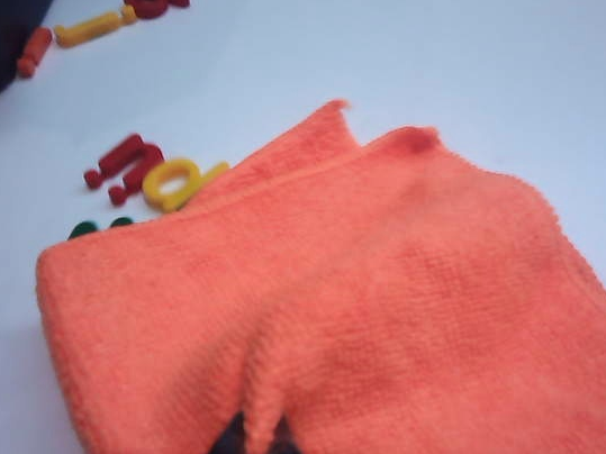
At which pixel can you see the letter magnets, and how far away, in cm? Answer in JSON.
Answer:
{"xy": [169, 181], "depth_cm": 20.5}

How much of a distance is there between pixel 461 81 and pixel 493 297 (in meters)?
0.123

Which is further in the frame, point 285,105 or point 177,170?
point 285,105

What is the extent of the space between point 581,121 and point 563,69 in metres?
0.035

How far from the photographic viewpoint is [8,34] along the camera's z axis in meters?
0.238

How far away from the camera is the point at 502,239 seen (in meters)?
0.155

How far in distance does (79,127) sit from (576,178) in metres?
0.208

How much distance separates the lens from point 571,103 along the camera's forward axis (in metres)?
0.224

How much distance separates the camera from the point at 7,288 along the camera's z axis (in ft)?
0.589

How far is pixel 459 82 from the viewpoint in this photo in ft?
0.772

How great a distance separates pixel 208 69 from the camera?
24.7cm

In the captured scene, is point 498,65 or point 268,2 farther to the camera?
point 268,2

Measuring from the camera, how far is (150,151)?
0.697 ft

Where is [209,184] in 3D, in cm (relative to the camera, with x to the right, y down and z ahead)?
(-3.6, -1.6, 19.7)

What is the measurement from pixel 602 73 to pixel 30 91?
26.5 cm

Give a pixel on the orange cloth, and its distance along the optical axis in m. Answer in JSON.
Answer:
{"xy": [388, 321], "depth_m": 0.136}

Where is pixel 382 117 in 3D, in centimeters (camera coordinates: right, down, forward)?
(3.5, -4.8, 22.4)

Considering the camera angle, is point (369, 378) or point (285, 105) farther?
point (285, 105)

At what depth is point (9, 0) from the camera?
23.8 cm
